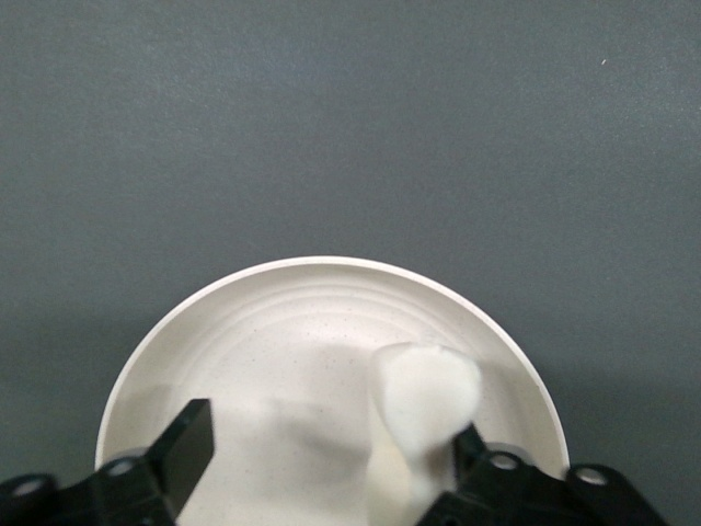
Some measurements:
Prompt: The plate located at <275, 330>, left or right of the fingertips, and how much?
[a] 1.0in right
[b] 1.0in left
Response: [b] 1.0in left

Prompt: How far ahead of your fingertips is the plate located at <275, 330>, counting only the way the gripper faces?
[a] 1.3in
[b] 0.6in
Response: [a] 1.3in

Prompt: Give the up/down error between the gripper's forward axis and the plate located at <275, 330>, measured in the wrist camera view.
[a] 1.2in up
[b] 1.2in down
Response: [a] 1.2in up

